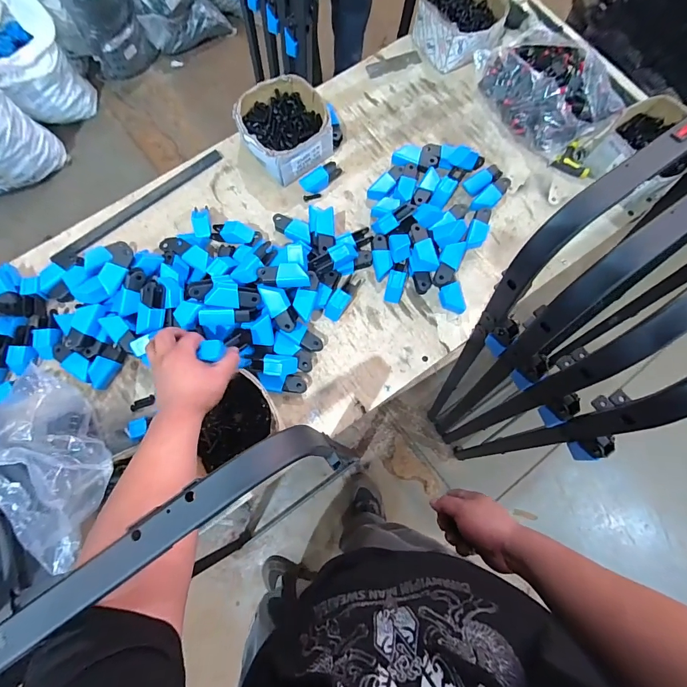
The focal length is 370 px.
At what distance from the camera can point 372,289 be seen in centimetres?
70.4

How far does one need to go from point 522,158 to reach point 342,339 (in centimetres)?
56.4

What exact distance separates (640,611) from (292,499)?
3.805 ft

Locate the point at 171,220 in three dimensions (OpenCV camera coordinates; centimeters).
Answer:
(-34.1, -24.5, 74.3)

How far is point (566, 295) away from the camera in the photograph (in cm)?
41.7

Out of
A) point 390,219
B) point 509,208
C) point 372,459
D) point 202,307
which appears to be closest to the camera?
point 202,307

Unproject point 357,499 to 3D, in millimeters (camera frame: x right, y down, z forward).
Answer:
(49, 546, 1306)

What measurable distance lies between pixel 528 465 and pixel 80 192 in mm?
2268

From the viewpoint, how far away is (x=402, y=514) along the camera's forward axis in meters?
1.33

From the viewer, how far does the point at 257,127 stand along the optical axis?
0.75m

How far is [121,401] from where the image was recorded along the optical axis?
65.4cm

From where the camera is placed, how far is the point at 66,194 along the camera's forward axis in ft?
5.79

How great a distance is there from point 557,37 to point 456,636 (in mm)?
1130

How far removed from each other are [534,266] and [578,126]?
1.799 feet

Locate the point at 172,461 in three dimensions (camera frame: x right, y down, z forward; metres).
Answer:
(-0.201, 0.139, 0.439)

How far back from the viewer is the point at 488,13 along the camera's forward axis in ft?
2.74

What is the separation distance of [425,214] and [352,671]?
0.67 meters

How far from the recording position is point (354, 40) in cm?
156.6

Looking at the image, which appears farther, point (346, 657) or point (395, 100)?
point (395, 100)

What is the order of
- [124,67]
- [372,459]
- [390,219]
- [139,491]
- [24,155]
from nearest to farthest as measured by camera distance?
[139,491]
[390,219]
[372,459]
[24,155]
[124,67]

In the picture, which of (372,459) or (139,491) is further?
(372,459)

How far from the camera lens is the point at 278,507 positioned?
1342 millimetres

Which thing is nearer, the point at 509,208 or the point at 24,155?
the point at 509,208
